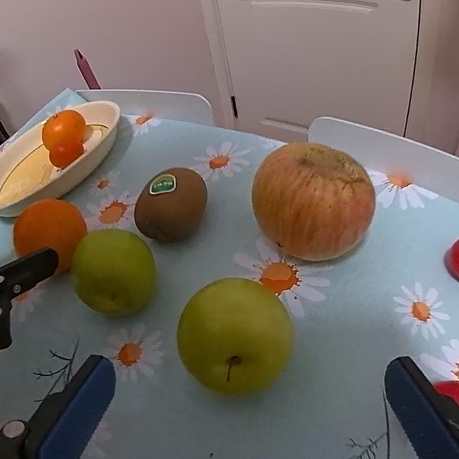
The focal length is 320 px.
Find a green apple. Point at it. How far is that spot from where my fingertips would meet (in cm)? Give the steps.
Where the fingertips would meet: pixel (250, 357), depth ≈ 12.9 cm
Green apple: pixel (235, 335), depth ≈ 12.5 cm
Forward = object depth − fingertip depth = 12.5 − 12.9 = -0.4 cm
Right of the fingertips ≈ -0.6 cm
Down from the fingertips ≈ -1.0 cm
Total distance = √(forward² + right² + down²) = √((-0.4)² + (-0.6)² + (-1.0)²) = 1.2 cm
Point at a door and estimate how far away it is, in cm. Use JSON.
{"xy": [316, 15], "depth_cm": 81.8}
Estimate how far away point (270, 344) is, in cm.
12.8
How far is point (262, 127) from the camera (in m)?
1.365
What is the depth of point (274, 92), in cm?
118.1
